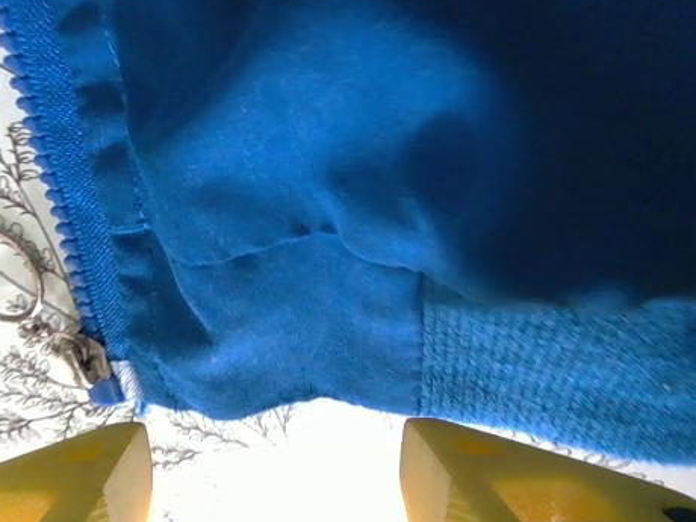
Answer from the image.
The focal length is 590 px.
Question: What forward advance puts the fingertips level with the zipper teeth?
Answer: 1.8 centimetres or so.

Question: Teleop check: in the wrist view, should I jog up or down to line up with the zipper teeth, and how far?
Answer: 6.3 centimetres up in the wrist view.

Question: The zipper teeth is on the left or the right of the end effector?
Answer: Should be left.

